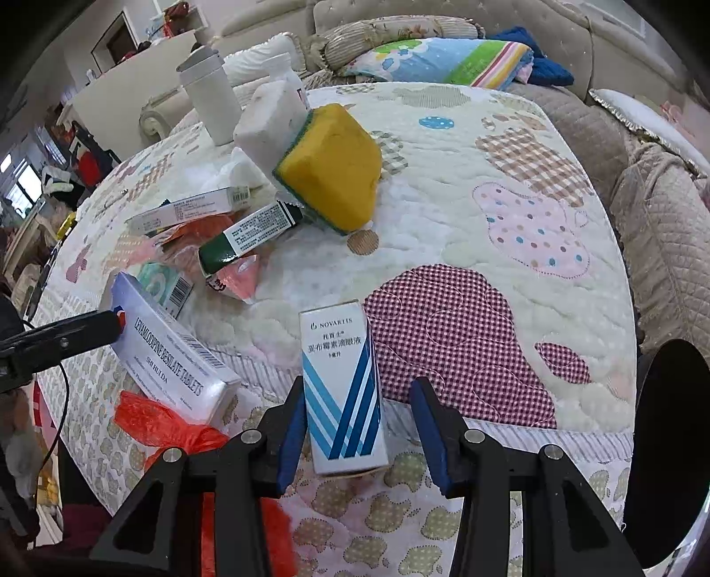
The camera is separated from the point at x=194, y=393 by 11.3 cm.
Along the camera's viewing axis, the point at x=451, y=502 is 9.7 cm out.
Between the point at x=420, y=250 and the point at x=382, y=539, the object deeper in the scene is the point at x=420, y=250.
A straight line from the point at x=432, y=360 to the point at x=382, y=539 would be 9.2 cm long.
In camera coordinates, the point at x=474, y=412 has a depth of 11.6 cm.
